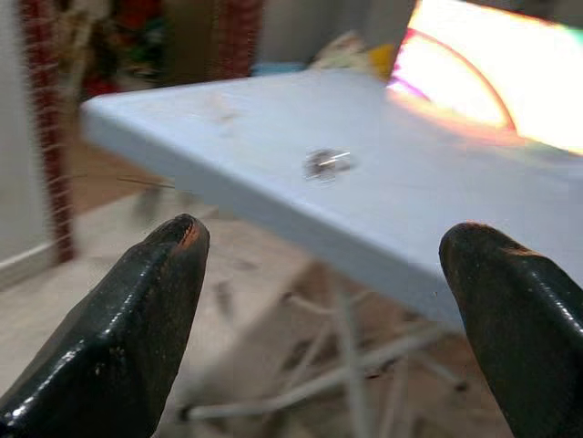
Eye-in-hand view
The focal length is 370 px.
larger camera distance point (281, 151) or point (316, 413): Point (316, 413).
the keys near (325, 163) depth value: 15 inches.
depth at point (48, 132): 37 inches.
